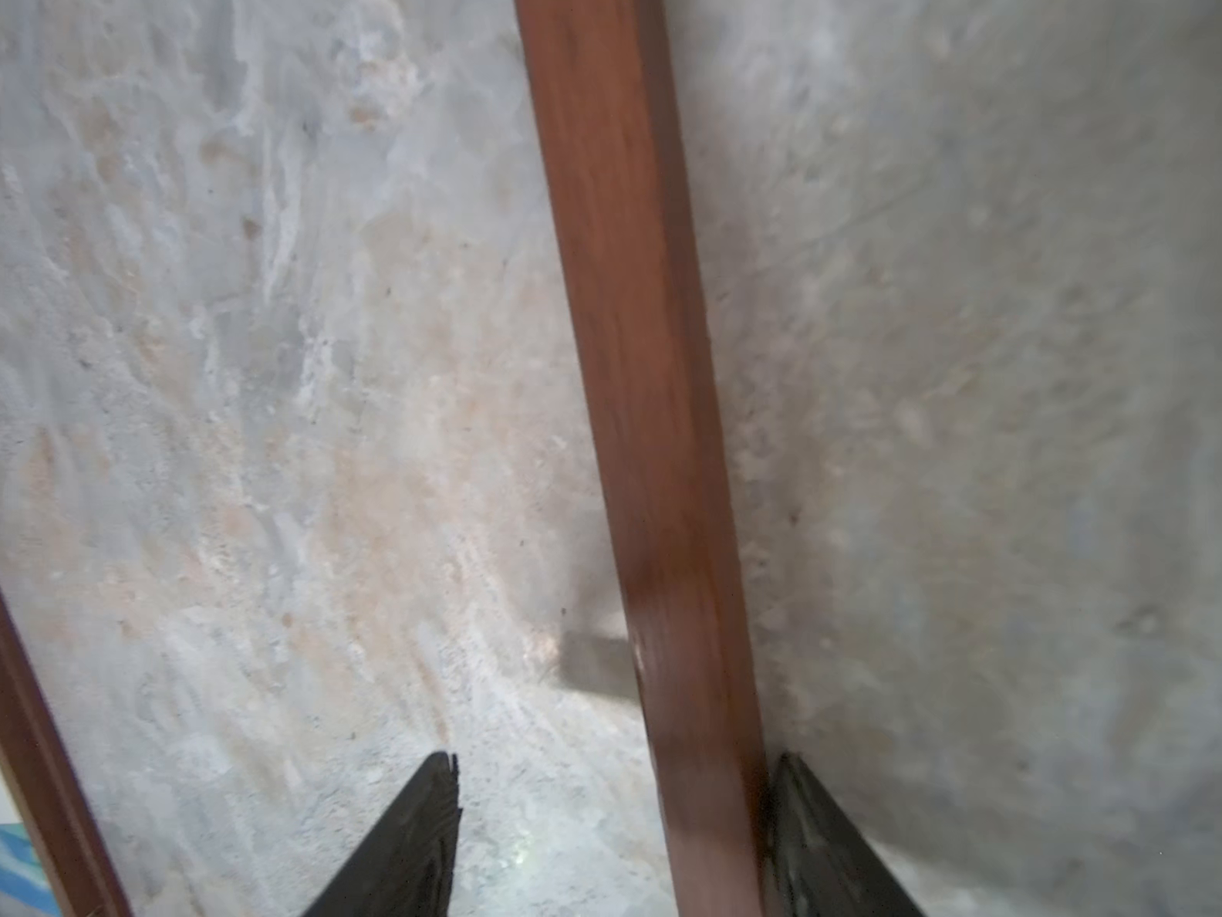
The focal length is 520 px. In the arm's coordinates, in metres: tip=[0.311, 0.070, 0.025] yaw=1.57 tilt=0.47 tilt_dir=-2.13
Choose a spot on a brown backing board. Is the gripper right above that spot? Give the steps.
Brown backing board: at (32, 757)
Going straight down, the gripper lands at: (641, 737)
Offset right in the picture ≈ -0.300 m
Offset up in the picture ≈ -0.093 m
Picture right, in the arm's axes = (cos(yaw), sin(yaw)) = (cos(1.57), sin(1.57)) = (0.001, 1.000)
Picture up, in the arm's axes = (-sin(yaw), cos(yaw)) = (-1.000, 0.001)
Move = offset right × picture right + offset up × picture up = -0.300 × (0.001, 1.000) + (-0.093) × (-1.000, 0.001) = (0.093, -0.300) m
New position = tip + move = (0.311, 0.070) + (0.093, -0.300) = (0.404, -0.230) m
Length of the move = √(0.093² + (-0.300)²) = 0.314 m
Lined up (within 0.02 m)? 0.314 ≥ 0.02, so no
